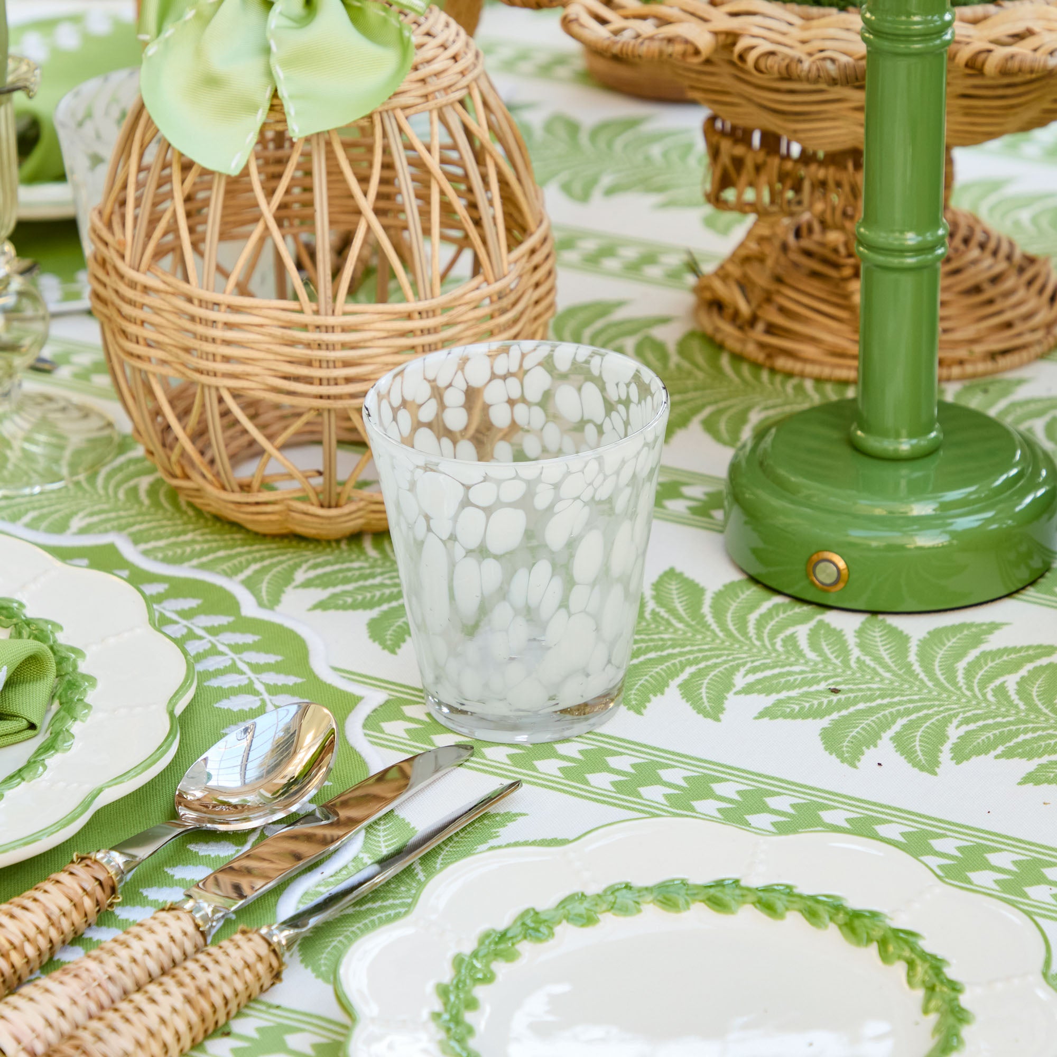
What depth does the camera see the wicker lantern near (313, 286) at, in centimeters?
77.3 cm.
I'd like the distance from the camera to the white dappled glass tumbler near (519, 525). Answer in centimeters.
60.1 cm.
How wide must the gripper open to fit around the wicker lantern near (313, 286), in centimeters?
16.0 cm.
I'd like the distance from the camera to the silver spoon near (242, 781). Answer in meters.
0.612 m.
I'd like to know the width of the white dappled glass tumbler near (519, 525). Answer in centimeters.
7.3 cm.
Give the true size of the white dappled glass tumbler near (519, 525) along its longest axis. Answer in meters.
0.114 m.
